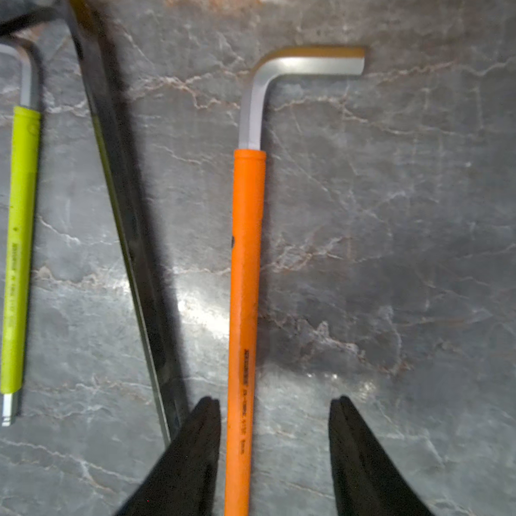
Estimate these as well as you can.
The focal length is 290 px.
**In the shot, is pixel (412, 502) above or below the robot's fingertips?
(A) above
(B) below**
(B) below

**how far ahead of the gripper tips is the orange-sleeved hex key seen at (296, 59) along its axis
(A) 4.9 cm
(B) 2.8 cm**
(A) 4.9 cm

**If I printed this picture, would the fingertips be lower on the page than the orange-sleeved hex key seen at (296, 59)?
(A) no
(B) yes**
(B) yes

